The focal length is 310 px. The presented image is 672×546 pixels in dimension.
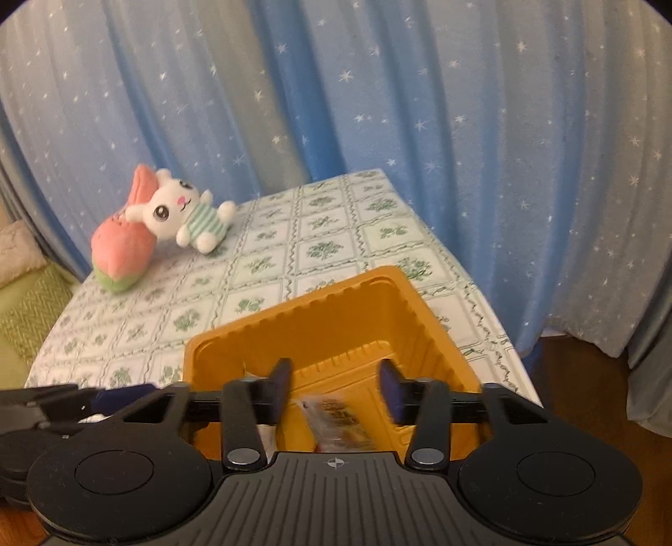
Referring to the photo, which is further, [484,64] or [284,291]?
[484,64]

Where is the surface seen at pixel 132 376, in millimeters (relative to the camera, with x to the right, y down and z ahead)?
(-265, 113, 342)

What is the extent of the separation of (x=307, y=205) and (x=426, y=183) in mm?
322

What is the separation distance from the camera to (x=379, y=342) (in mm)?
298

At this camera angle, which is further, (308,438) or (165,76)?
(165,76)

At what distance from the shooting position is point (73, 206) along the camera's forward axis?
91.2cm

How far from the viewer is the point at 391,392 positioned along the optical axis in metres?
0.10

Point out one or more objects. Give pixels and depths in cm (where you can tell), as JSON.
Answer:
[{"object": "white bunny plush", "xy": [181, 216], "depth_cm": 48.0}, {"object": "clear packet", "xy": [340, 424]}, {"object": "tray", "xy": [303, 311], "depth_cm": 27.7}, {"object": "pink plush", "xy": [122, 252], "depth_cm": 44.2}]

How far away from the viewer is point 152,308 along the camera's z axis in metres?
0.44

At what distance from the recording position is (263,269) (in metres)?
0.44

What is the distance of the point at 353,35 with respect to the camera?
46.8 cm

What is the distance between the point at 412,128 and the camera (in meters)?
0.62

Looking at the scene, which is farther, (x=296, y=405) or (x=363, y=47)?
(x=363, y=47)

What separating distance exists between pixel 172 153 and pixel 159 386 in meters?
0.73

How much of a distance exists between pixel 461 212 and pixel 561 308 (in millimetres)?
586

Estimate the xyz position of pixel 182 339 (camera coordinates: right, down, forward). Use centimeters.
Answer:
(-19.4, 6.3, 36.8)

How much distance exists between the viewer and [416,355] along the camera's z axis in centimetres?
24.0

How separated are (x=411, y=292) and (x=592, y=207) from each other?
80.3 centimetres
